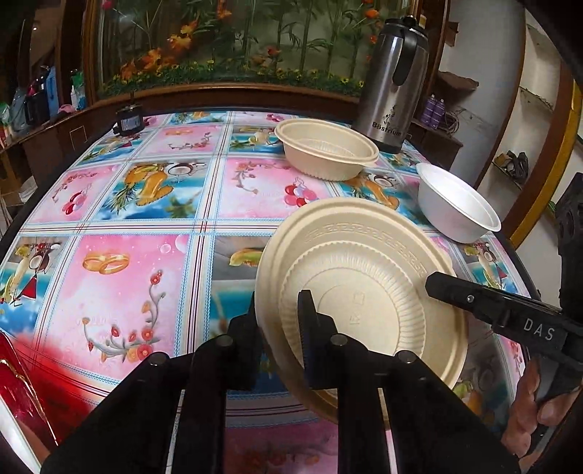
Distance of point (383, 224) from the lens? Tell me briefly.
Roughly 155mm.
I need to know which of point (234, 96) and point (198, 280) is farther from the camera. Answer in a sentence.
Point (234, 96) is the farther one.
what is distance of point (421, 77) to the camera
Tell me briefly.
About 297mm from the camera.
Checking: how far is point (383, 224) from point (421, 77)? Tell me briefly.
approx 405mm
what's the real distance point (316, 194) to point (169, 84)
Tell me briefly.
Approximately 1152mm.
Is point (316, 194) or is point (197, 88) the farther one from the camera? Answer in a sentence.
The more distant is point (197, 88).
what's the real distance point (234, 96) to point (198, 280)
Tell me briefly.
1110mm or so.
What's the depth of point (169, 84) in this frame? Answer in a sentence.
Point (169, 84) sits about 865mm away.
